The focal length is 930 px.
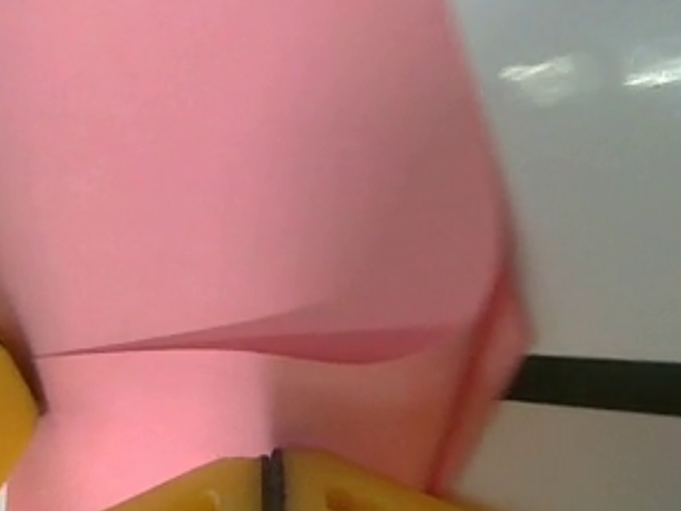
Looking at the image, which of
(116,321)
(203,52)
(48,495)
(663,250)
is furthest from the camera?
(48,495)

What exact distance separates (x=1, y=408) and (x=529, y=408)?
7.8cm

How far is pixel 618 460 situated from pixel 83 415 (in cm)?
7.5

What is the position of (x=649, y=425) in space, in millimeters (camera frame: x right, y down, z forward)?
(22, 12, 70)

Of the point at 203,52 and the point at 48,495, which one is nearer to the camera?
the point at 203,52

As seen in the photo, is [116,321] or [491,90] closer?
[491,90]

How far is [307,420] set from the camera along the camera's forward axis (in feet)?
0.31

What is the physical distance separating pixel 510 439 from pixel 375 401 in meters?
0.01

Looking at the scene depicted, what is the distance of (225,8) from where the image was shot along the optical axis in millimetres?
86

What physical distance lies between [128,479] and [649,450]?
0.233ft

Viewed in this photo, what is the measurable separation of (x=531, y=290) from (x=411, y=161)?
0.56 inches

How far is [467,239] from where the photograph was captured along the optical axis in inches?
2.98

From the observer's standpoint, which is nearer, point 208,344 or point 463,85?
point 463,85

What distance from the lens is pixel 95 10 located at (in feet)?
0.33

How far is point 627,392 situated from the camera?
0.231 feet

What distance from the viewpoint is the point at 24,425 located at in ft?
0.42

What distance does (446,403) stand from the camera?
3.22 inches

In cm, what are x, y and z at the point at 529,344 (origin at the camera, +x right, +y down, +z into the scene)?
(1.4, 0.7, 7.5)

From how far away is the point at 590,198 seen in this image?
6.8cm

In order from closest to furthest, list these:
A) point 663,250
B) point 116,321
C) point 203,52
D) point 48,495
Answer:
point 663,250
point 203,52
point 116,321
point 48,495

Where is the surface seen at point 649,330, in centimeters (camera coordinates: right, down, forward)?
(2.1, 0.5, 6.8)

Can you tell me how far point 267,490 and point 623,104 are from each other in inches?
1.74

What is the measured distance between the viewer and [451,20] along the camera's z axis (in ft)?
0.23
